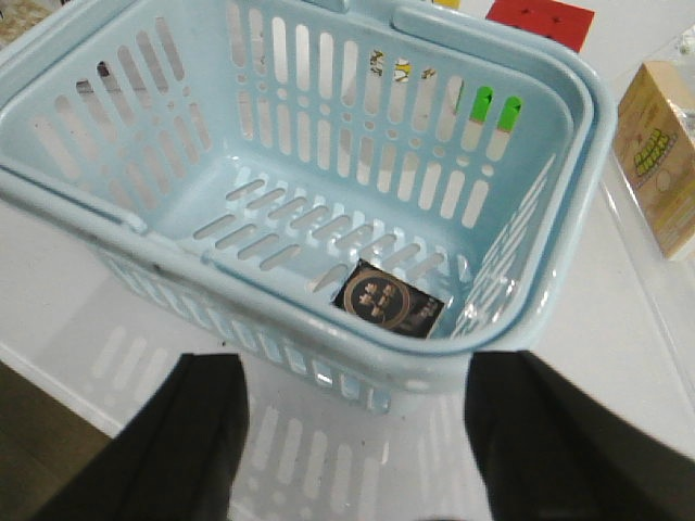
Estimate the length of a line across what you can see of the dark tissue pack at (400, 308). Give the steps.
Physical size ≈ 7.1 cm
Edge pixels: (346, 281), (433, 326)
Apparent size = √((433 − 346)² + (326 − 281)²) = 98 px
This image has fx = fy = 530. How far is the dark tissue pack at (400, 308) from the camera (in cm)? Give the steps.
Distance = focal length × physical size ÷ apparent size = 530 × 7.1 ÷ 98 = 38.4 cm
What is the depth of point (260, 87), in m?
0.426
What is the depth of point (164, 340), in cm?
40.5
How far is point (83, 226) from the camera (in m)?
0.237
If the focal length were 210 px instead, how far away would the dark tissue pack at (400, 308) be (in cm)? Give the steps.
Distance = focal length × physical size ÷ apparent size = 210 × 7.1 ÷ 98 = 15.2 cm
